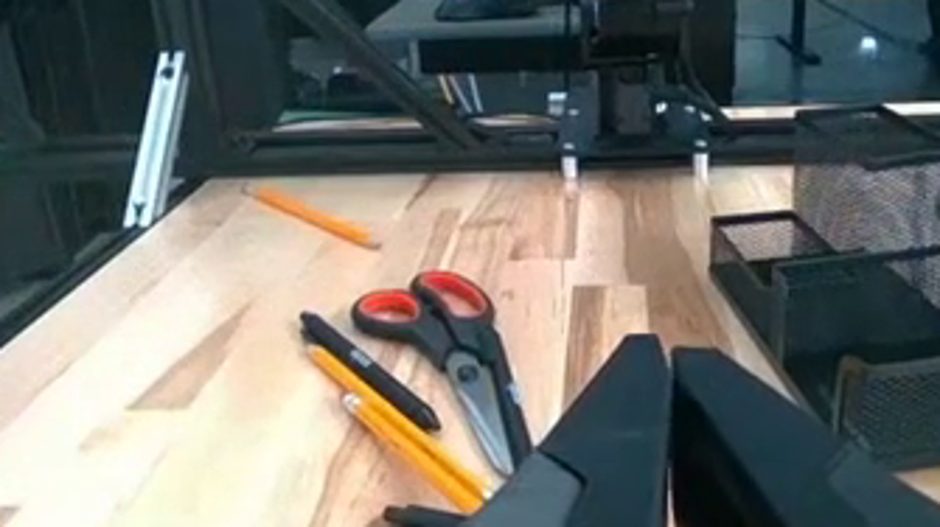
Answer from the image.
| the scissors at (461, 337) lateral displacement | 78mm to the left |
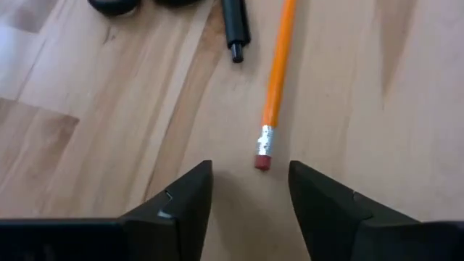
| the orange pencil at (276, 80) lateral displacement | 12mm to the right |
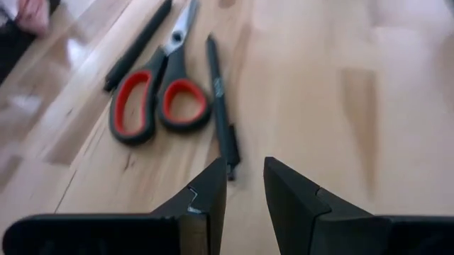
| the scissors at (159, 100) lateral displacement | 62mm to the left |
